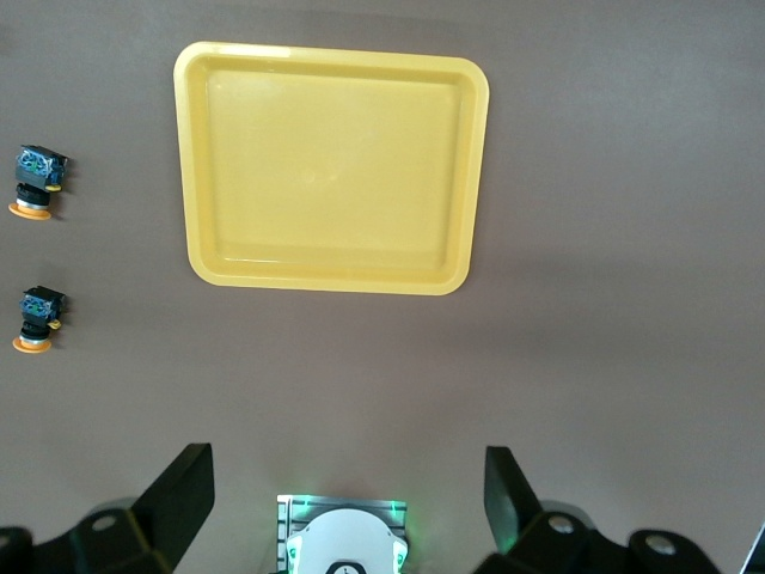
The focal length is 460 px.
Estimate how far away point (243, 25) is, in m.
0.492
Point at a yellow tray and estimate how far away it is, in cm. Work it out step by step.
Position in the image: (330, 162)
Edges: (180, 161), (479, 178)
Span in pixels = √((479 − 180)² + (178 − 161)²) = 299 px
True span ≈ 33.3 cm
Distance from the camera = focal length × true span / span in pixels = 460 × 33.3 / 299 = 51.2 cm
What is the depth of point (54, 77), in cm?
50.5
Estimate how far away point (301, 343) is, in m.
0.616
